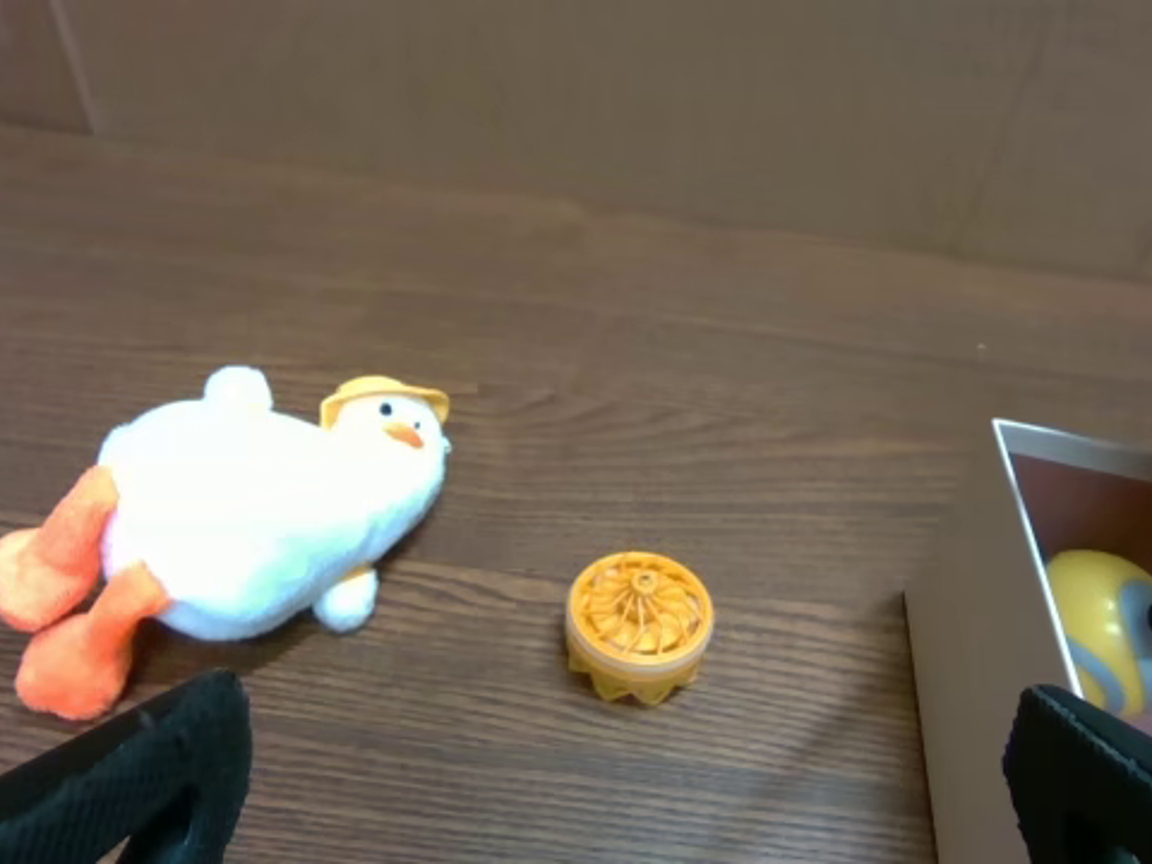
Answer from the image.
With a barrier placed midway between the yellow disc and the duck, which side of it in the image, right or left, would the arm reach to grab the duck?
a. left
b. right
a
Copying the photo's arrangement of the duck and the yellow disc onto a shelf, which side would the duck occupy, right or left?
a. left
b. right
a
